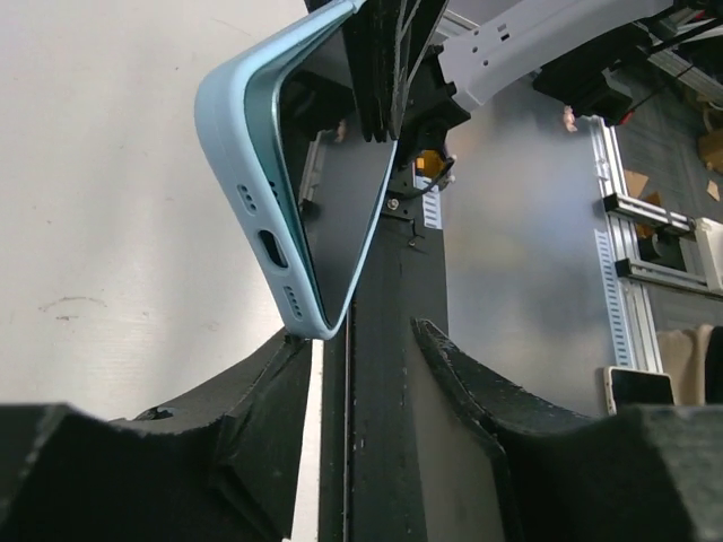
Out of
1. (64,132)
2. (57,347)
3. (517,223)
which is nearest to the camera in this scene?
(57,347)

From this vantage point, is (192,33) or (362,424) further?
(192,33)

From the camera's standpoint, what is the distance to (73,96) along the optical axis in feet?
1.393

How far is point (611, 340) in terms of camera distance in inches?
27.33

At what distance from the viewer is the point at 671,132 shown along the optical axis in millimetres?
2539

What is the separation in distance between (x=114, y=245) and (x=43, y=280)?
0.204ft

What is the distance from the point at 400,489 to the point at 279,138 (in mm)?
446

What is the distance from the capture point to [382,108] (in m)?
0.184

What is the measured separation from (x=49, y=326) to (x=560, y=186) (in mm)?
731

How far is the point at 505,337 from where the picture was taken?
59.3 cm

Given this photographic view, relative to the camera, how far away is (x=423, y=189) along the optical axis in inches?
22.62

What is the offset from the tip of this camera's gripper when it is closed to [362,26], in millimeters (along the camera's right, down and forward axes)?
(0, -112, 16)

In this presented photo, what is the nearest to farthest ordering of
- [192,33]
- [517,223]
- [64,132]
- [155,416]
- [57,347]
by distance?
[155,416], [57,347], [64,132], [192,33], [517,223]

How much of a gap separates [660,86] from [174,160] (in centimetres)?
298.2

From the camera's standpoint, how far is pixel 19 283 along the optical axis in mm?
360

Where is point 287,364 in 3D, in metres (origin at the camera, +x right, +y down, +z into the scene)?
(-0.017, 0.020, 0.102)

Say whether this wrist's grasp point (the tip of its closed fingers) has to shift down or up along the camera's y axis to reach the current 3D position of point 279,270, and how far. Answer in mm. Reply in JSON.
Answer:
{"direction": "up", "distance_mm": 19}

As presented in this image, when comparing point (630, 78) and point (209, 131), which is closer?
point (209, 131)

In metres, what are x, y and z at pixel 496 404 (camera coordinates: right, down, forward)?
(0.024, 0.023, 0.077)

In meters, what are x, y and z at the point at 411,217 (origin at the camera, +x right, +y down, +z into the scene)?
(0.064, -0.074, 0.568)

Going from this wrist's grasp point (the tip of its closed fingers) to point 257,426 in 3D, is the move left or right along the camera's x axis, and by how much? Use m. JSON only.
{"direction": "left", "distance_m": 0.017}

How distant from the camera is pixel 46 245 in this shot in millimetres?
377

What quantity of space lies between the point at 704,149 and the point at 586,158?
2.497m

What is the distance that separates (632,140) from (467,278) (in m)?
2.230

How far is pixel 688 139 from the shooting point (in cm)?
262.1

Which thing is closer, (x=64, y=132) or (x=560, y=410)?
(x=560, y=410)

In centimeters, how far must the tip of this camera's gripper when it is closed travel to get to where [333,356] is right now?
33.4
